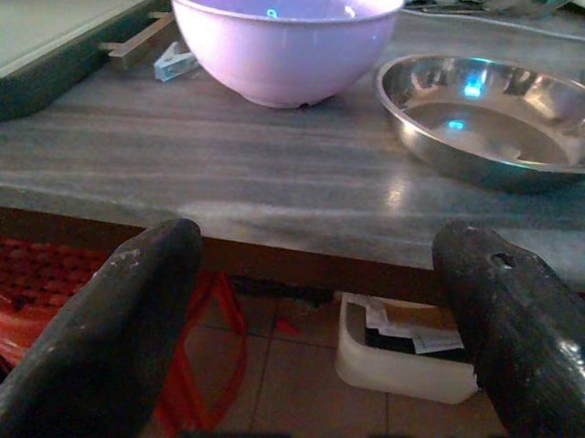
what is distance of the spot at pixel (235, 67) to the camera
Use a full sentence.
From the viewpoint of this photo, the spot at pixel (235, 67) is 0.218 m away.

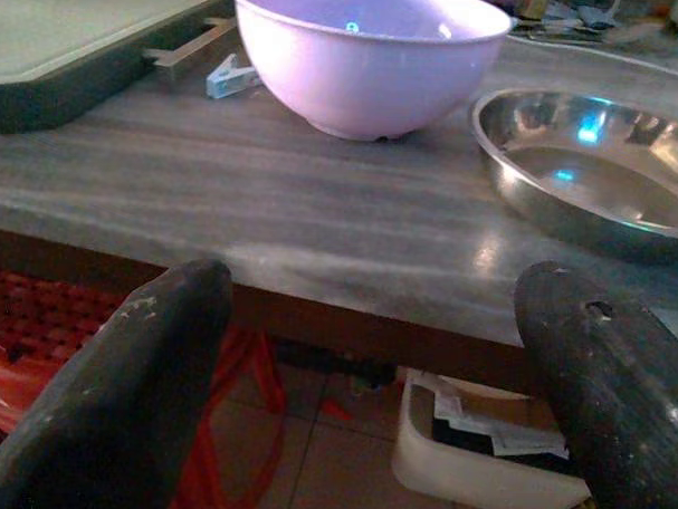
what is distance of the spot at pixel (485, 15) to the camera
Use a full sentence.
From the viewpoint of this photo, the spot at pixel (485, 15) is 0.261 m away.

